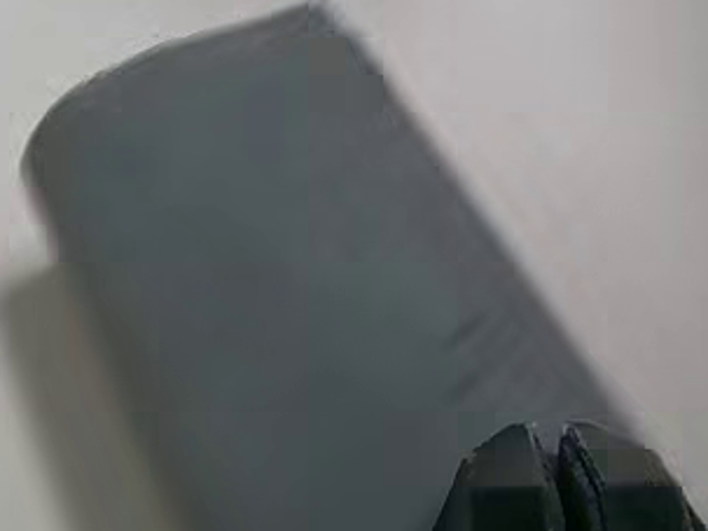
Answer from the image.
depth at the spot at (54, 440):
14.2 centimetres
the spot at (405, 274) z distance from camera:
11.6 centimetres
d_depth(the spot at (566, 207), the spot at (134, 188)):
3.7 centimetres
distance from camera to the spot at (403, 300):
11.3 centimetres
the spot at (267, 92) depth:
13.3 centimetres
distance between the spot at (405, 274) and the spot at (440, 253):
0.7 centimetres
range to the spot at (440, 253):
12.1 centimetres
